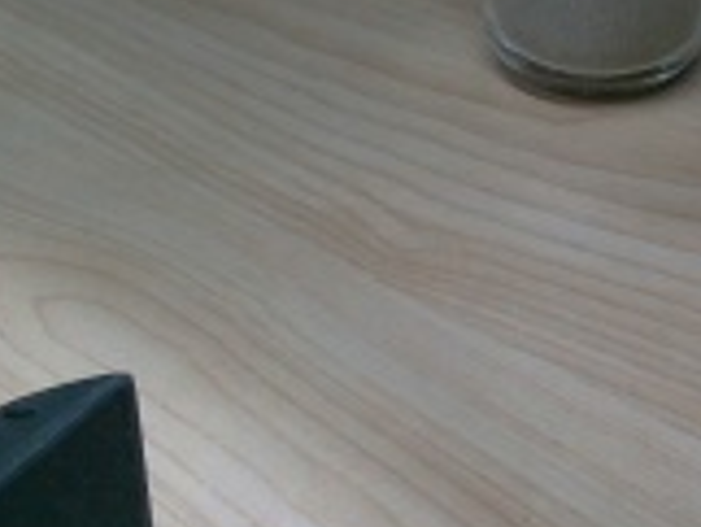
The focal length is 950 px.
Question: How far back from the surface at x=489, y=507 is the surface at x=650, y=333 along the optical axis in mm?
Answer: by 24 mm

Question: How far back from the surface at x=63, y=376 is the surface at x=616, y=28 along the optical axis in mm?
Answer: by 39 mm

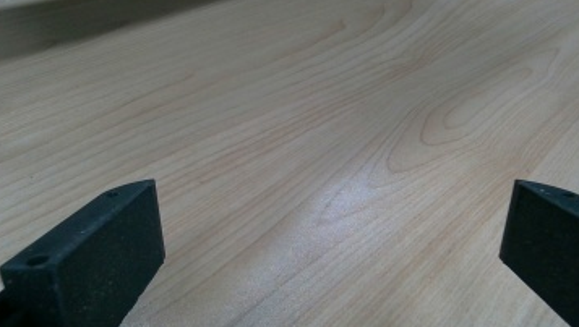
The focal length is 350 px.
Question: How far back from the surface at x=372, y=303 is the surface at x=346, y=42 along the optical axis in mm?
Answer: by 145 mm

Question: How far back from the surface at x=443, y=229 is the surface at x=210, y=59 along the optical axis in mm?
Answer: by 91 mm

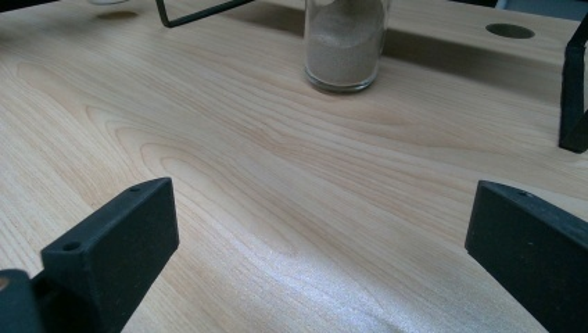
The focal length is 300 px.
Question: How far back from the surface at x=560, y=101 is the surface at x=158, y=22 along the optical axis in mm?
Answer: by 119 mm

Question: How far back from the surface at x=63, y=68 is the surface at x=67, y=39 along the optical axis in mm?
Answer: by 46 mm

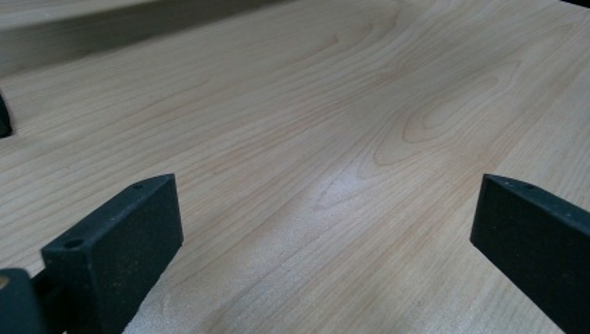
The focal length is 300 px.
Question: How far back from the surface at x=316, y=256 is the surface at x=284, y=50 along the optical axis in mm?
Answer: by 134 mm

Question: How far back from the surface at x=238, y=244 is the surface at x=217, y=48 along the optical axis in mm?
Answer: by 128 mm

